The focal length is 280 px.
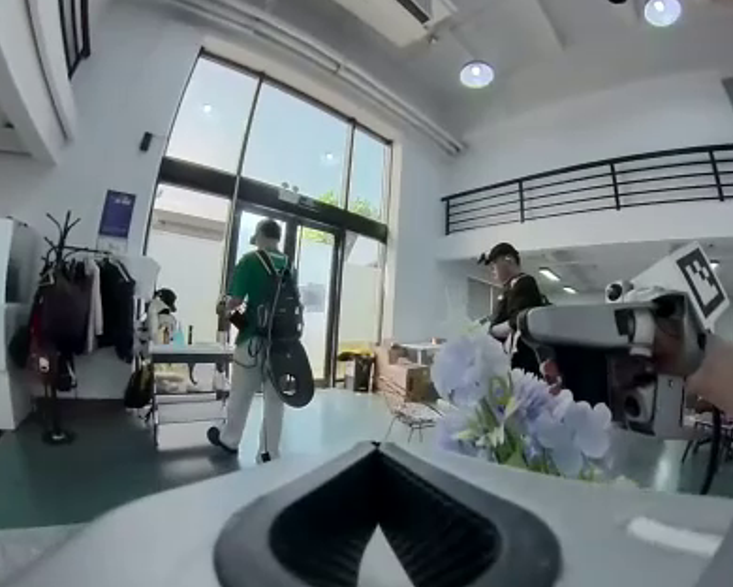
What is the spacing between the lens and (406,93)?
4.441 meters

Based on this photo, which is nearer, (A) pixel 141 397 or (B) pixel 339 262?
(A) pixel 141 397

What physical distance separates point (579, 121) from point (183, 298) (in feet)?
19.925

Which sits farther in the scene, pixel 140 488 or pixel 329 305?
pixel 329 305

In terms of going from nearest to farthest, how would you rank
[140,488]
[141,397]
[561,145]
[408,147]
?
1. [140,488]
2. [141,397]
3. [561,145]
4. [408,147]

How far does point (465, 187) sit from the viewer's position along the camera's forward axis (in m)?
5.065

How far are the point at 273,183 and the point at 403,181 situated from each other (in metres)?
2.225

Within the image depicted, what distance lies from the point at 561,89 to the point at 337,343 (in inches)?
218.48

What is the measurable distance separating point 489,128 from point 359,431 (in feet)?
17.764

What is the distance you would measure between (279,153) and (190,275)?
1.997 meters

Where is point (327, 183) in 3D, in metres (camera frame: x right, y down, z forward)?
(-0.577, -1.648, 4.106)

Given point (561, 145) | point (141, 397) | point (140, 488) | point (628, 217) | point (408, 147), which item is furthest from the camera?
point (408, 147)

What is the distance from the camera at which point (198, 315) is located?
3008mm

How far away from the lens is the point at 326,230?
4106 mm

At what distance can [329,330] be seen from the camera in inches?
160.81

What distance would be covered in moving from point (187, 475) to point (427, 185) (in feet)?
17.573

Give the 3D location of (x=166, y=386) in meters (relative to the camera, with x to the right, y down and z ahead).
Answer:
(-1.684, 0.769, 2.046)

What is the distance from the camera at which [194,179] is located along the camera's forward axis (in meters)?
2.923

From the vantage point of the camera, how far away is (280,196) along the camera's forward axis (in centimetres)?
361.6

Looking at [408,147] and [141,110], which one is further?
[408,147]

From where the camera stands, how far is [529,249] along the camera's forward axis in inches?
158.45

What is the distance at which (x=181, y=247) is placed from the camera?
2.912m

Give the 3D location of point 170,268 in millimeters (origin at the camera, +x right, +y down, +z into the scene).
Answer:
(-2191, -297, 2830)
